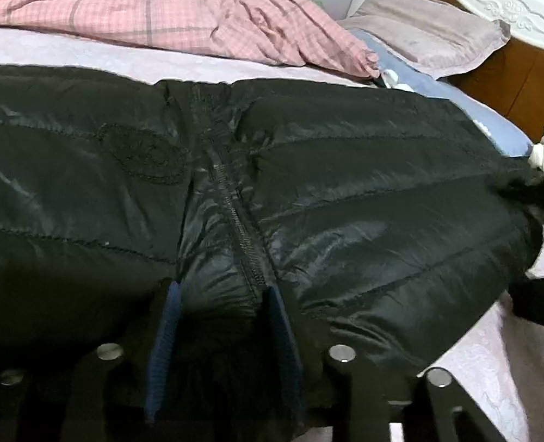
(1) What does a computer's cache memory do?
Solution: It keeps frequently used data close to the processor so that it can be reached faster.
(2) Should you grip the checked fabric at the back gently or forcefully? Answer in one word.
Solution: Gently
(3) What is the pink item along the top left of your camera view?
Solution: A checked pink cloth
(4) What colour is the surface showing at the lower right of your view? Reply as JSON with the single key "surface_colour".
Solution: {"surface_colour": "white"}
(5) Which one's nearer, the point at (22, 37) or the black puffer jacket seen at (60, 190)?
Solution: The black puffer jacket seen at (60, 190)
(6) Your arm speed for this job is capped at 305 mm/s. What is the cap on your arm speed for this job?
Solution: 305 mm/s
